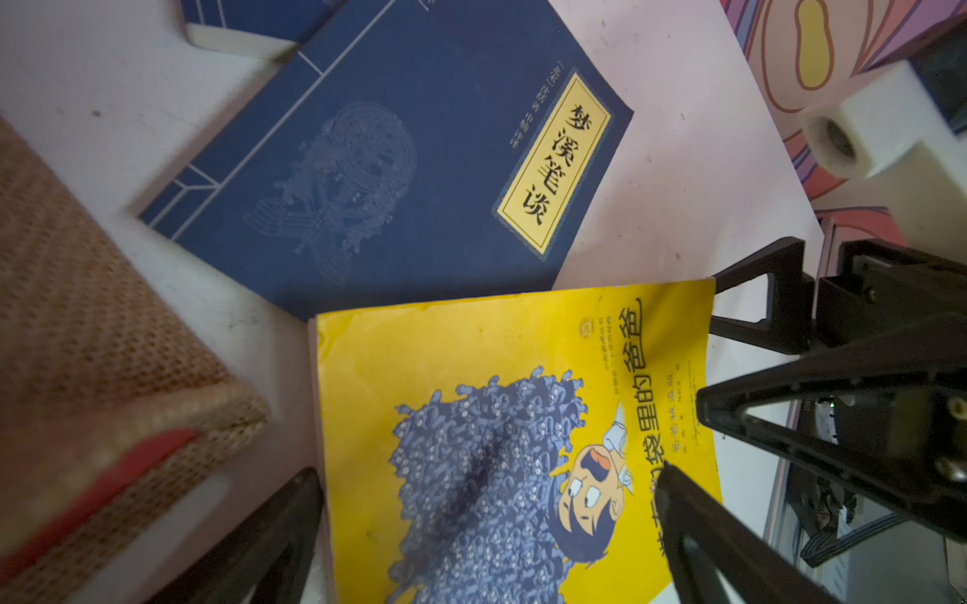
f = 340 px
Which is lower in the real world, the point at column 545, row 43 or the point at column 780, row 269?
The point at column 545, row 43 is lower.
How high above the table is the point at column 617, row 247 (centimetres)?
It's 0.0 centimetres up.
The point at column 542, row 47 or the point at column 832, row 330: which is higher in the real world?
It's the point at column 832, row 330.
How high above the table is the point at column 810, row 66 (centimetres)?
It's 3.6 centimetres up.
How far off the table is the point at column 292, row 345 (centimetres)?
It's 0.0 centimetres up.
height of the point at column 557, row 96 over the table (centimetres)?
Its height is 1.7 centimetres.
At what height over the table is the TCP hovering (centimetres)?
The tips are 3.6 centimetres up.
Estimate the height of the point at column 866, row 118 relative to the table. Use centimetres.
It's 10.5 centimetres up.
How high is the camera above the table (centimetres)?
It's 12.5 centimetres up.
